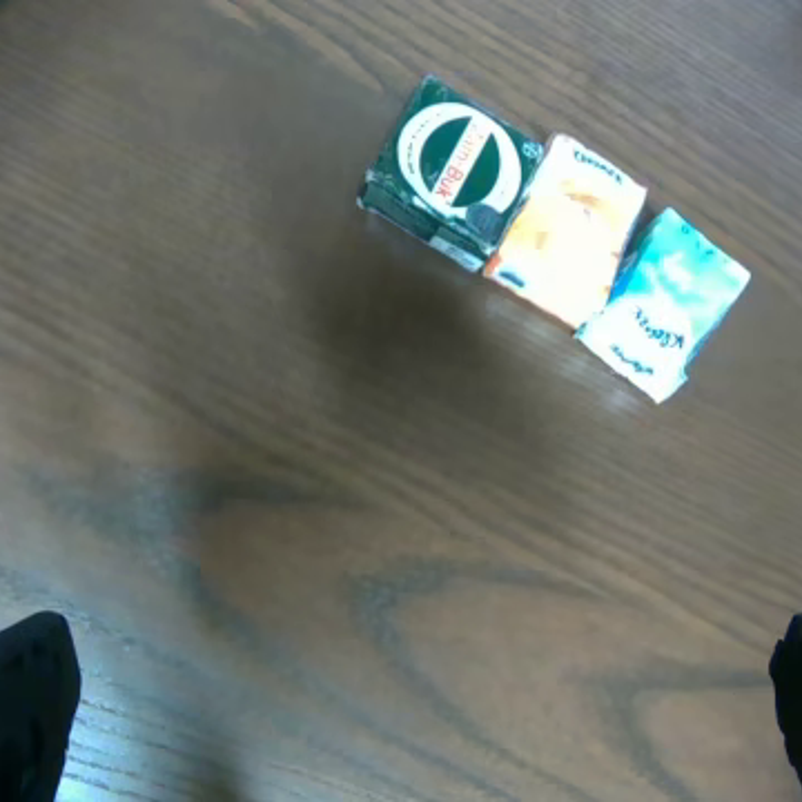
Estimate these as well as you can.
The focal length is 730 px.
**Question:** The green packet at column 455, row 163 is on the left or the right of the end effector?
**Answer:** right

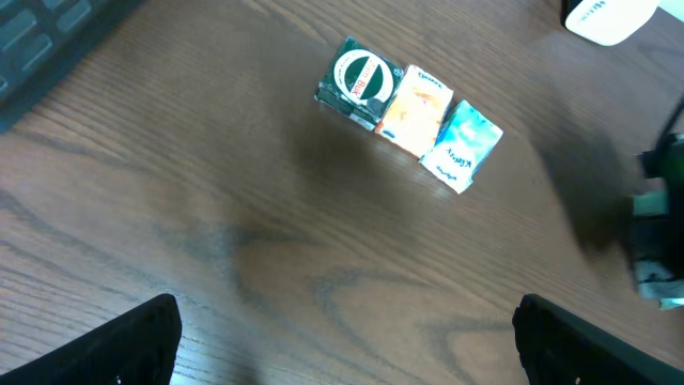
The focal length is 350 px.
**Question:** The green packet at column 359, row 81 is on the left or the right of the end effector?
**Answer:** right

